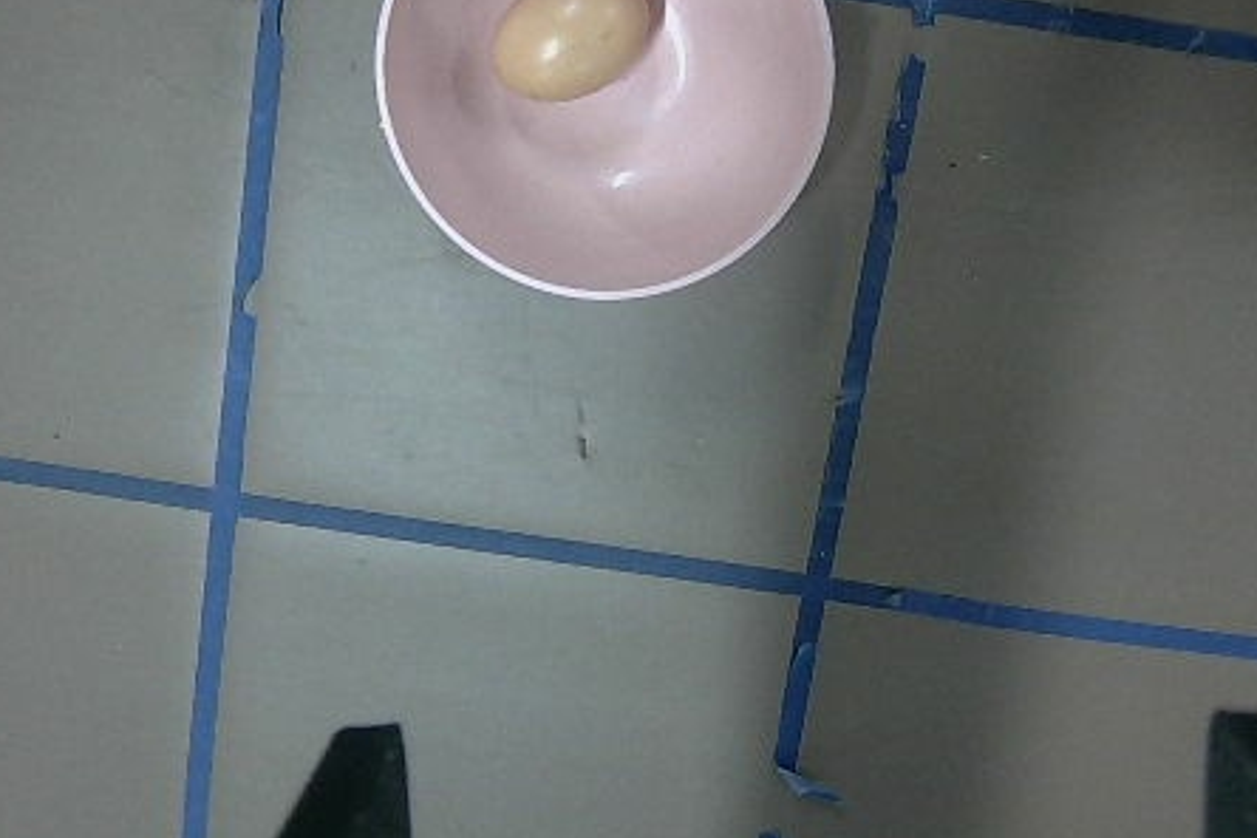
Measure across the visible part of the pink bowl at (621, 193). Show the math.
True size: about 14.9 cm
Edges: (377, 69), (830, 69)
Size in pixels = 830 - 377 = 453 px
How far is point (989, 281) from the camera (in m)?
0.512
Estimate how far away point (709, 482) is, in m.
0.527
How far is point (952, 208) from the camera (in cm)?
50.6
